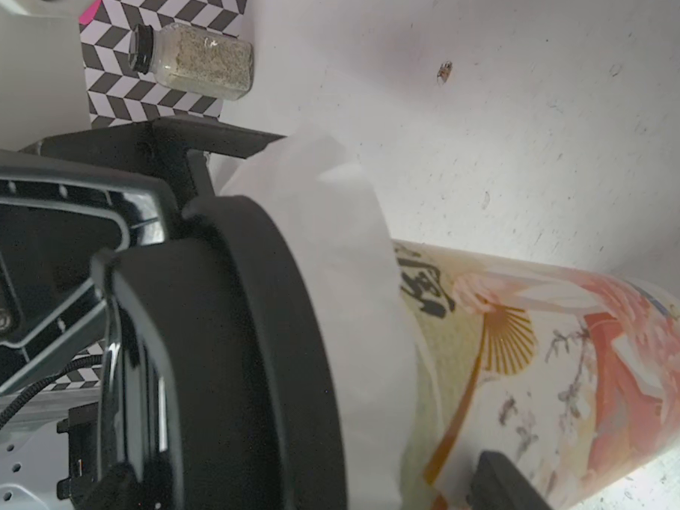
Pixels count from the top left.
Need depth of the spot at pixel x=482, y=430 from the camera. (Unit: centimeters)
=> It's 9.8 centimeters away.
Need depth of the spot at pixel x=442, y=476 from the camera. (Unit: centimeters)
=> It's 9.1 centimeters away.
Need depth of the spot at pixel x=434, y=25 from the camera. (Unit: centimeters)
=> It's 28.9 centimeters away.
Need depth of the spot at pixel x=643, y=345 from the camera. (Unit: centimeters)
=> It's 16.0 centimeters away.
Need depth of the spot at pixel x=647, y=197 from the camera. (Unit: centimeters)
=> It's 21.4 centimeters away.
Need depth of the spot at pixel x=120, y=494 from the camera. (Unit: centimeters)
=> It's 7.5 centimeters away.
